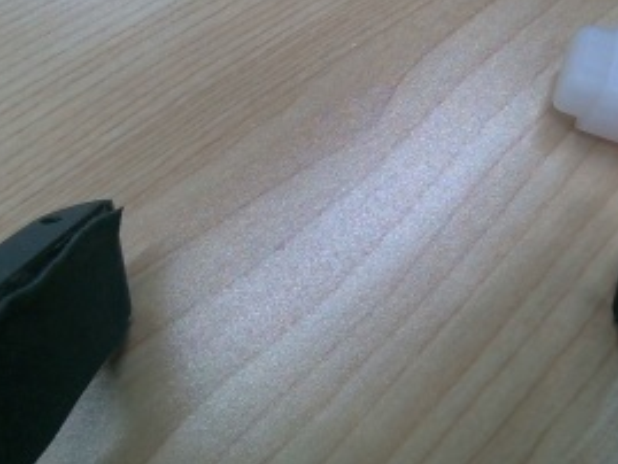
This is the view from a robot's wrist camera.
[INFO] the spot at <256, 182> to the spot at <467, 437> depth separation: 2.1cm
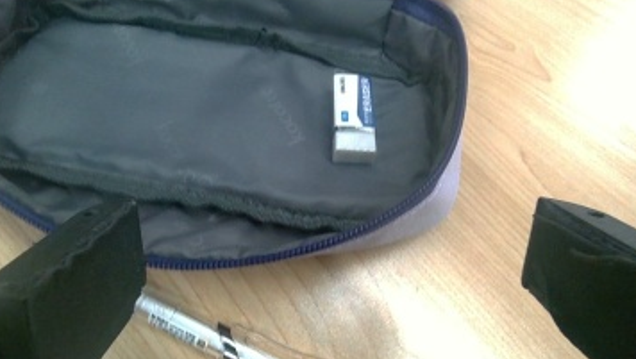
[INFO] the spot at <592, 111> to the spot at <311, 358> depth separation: 6.6cm
